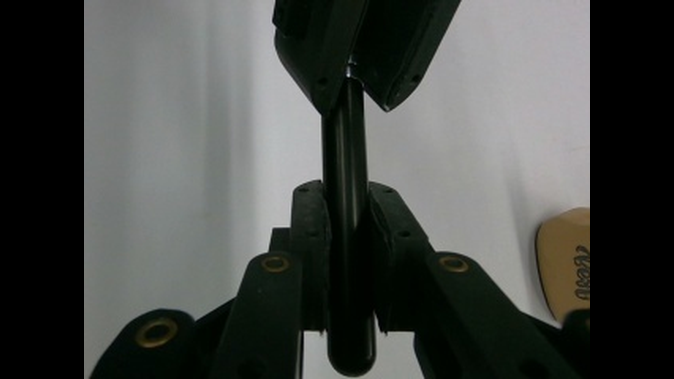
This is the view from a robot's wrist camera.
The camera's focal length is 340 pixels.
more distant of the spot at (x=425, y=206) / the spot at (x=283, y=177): The spot at (x=425, y=206)
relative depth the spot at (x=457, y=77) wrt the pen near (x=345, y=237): 17.7 centimetres
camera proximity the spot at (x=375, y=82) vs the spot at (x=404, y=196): The spot at (x=375, y=82)
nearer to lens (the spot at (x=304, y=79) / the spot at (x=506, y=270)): The spot at (x=304, y=79)
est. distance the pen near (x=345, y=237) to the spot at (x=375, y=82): 4.0 centimetres
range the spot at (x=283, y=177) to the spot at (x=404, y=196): 7.7 centimetres
